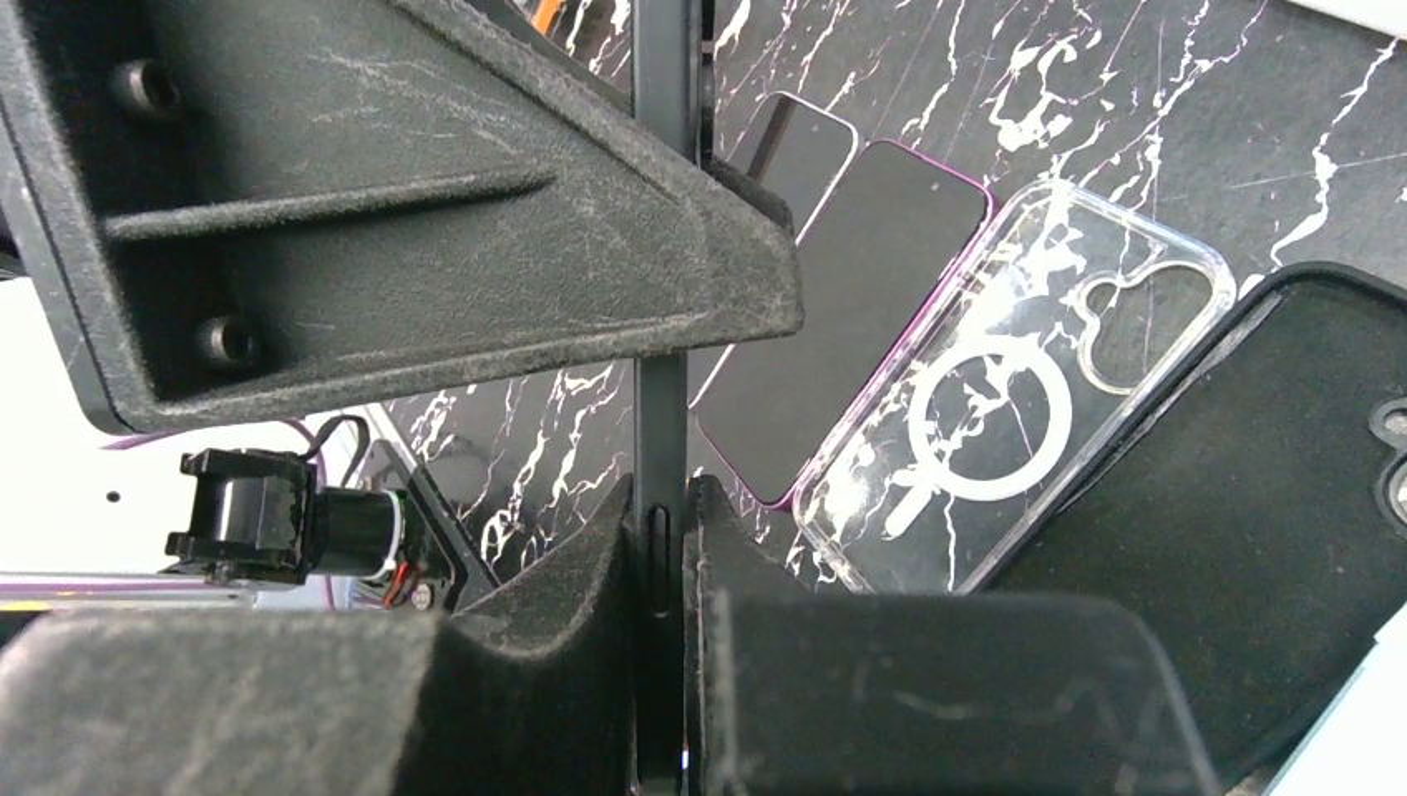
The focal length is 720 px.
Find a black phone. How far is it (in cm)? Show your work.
Pixel: (901, 216)
Endpoints: (731, 468), (935, 165)
Size in pixels = √((935 − 731)² + (468 − 165)²) = 365 px
True size ≈ 14.8 cm
Depth = focal length × true size / size in pixels = 720 × 14.8 / 365 = 29.2 cm
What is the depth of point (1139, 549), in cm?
20.1
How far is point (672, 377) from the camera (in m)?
0.103
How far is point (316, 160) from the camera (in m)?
0.087
